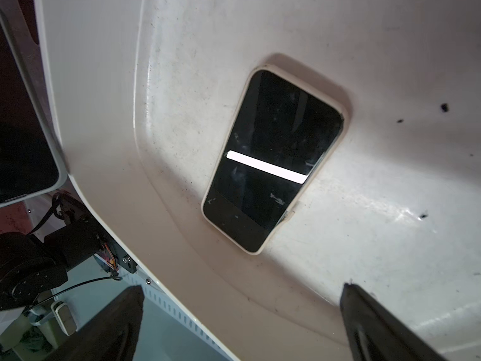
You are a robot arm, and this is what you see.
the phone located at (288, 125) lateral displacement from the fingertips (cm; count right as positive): +3.5
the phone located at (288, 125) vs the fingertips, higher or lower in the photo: higher
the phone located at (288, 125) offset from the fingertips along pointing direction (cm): 9.5
